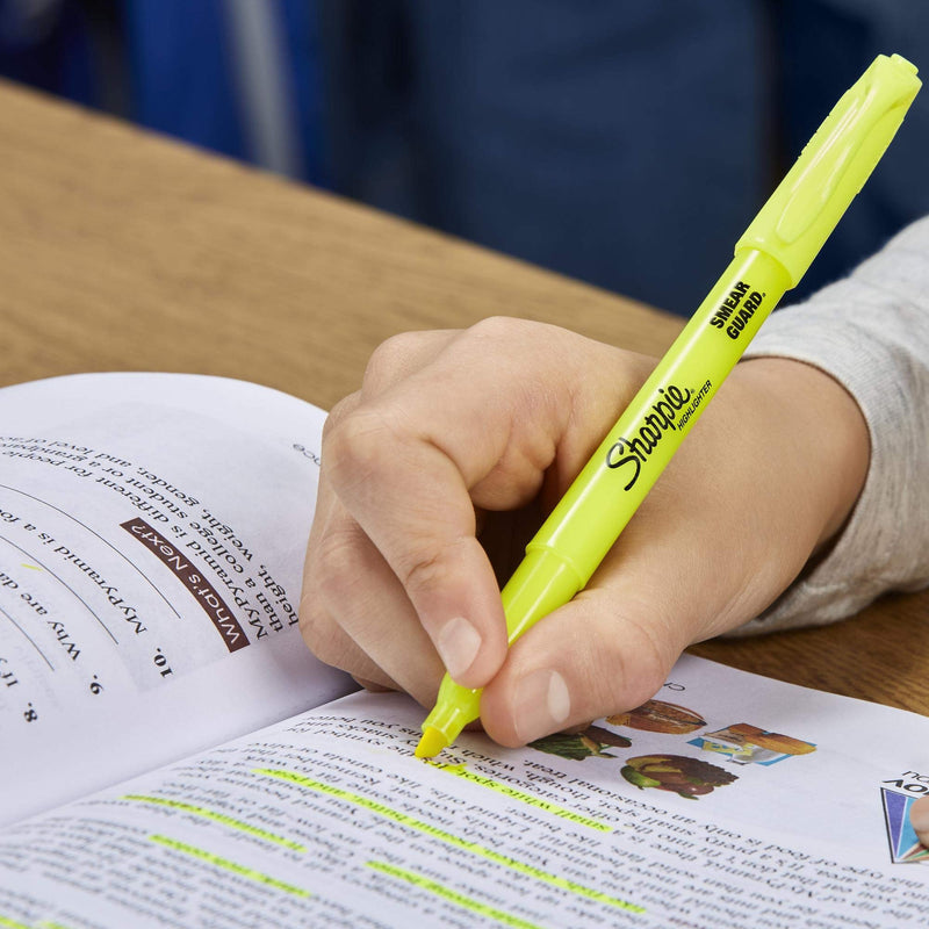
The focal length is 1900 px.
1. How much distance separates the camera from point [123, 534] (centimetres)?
About 35 centimetres
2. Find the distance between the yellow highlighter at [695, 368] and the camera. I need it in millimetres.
About 328 millimetres
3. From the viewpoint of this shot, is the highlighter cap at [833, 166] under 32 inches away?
Yep
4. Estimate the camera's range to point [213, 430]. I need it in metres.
About 0.39 metres
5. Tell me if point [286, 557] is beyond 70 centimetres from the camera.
Nope
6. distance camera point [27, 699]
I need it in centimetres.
About 31 centimetres
